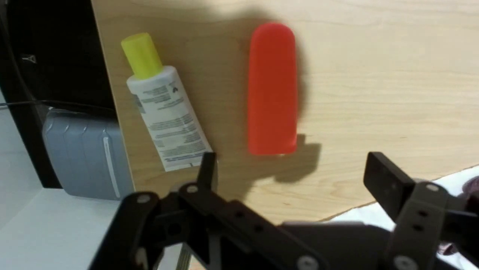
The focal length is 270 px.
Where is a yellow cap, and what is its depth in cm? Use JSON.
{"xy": [143, 56], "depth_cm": 19.9}
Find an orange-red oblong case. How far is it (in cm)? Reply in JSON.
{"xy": [273, 90], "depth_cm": 20.2}
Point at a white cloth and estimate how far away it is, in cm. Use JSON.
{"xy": [361, 215], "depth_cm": 29.1}
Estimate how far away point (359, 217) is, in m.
0.292
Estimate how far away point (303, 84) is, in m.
0.228
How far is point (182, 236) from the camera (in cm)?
11.6
